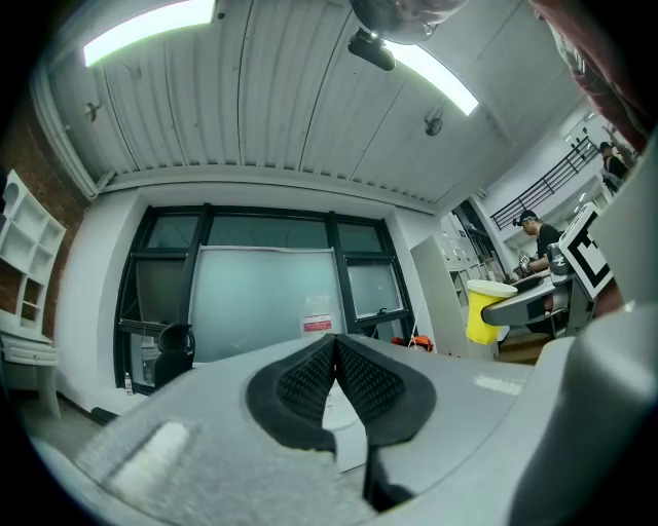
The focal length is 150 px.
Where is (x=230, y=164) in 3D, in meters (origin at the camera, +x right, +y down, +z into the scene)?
(-1.193, -1.137, 1.500)

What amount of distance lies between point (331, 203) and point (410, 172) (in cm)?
131.3

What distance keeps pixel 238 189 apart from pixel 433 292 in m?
2.603

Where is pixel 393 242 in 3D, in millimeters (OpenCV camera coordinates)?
(983, -263, 2335)

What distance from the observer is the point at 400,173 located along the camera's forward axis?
2020 millimetres

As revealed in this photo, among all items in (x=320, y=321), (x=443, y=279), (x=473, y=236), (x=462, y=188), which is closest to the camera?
(x=320, y=321)

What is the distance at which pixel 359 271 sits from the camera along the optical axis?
6.640 ft

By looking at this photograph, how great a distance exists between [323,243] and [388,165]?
1.428 meters

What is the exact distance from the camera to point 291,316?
1.537m

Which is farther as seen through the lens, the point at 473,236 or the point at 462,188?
the point at 473,236

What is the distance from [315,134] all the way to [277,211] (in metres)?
1.052

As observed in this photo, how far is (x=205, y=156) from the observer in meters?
1.299

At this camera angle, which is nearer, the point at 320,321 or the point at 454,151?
the point at 320,321

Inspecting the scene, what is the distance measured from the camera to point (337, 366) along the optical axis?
100mm

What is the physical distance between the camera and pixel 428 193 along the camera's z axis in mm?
2465

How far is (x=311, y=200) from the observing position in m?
1.961

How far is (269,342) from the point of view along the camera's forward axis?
4.481 ft
